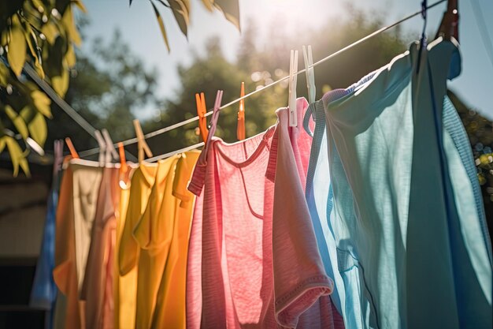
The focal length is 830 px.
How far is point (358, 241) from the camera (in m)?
0.842
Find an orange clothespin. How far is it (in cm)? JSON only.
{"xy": [241, 115], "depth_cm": 101.5}
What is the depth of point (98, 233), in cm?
120.1
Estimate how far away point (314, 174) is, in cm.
89.2
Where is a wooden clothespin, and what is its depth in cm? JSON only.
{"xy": [293, 88], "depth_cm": 91.1}
